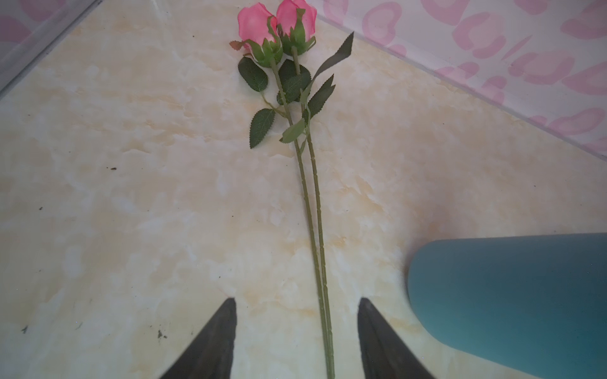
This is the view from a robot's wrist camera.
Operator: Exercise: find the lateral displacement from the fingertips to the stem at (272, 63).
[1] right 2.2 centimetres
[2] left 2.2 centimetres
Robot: [2] left 2.2 centimetres
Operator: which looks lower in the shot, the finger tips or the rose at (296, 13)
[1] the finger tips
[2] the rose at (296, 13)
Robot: [1] the finger tips
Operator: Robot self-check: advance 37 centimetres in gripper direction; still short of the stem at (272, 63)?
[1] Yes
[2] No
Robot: [2] No
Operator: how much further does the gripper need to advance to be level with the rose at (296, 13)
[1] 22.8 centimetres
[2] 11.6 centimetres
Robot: [1] 22.8 centimetres
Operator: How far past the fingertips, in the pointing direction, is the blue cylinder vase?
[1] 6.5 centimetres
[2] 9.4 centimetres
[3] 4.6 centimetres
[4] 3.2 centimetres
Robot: [4] 3.2 centimetres
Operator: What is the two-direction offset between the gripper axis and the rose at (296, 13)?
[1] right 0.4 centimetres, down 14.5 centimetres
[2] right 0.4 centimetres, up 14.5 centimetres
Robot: [2] right 0.4 centimetres, up 14.5 centimetres
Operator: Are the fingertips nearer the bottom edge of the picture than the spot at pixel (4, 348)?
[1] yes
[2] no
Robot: [2] no
